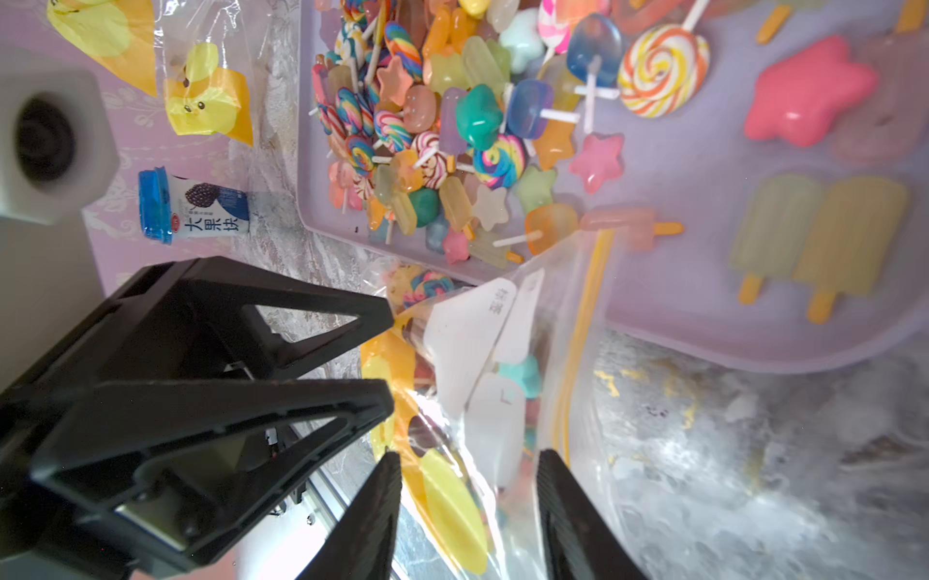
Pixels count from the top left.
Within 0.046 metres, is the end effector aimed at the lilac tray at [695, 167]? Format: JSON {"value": false}
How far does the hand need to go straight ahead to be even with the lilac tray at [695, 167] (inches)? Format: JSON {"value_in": 2.1}
